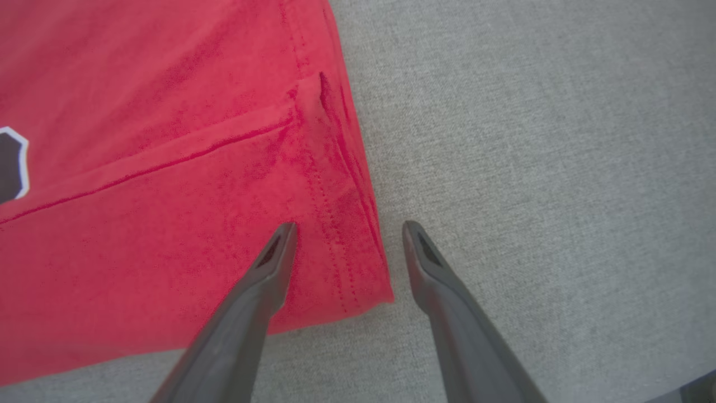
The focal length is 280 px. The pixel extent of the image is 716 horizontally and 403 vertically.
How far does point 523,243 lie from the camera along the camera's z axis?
0.113 m

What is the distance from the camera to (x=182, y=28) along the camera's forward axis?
13.0cm

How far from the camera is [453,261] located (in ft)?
0.366

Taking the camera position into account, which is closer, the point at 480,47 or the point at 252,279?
the point at 252,279

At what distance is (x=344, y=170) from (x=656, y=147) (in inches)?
5.62

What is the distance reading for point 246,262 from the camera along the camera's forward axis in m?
0.116

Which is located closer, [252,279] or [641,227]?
[252,279]

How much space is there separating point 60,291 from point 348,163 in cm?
14.0

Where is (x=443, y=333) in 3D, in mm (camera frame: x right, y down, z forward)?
(21, 28, 69)

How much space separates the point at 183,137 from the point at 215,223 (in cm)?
4.2

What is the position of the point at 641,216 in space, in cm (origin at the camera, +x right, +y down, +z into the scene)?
(12.2, -0.3, 11.4)

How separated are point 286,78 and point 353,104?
0.114 feet

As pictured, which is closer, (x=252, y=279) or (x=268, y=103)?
(x=252, y=279)

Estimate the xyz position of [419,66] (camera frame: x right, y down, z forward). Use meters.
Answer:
(0.027, -0.071, 0.124)

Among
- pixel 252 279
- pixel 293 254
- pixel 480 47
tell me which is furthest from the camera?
pixel 480 47

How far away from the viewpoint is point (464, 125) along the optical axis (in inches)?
4.69

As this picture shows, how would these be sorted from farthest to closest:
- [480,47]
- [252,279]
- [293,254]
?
[480,47] → [293,254] → [252,279]

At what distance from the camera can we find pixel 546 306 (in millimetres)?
110

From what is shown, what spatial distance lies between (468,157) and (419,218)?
3.4 centimetres

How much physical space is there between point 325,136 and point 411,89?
1.73 inches

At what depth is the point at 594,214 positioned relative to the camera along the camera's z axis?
0.114 meters

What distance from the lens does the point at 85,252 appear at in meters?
0.117

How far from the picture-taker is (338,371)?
10.7cm
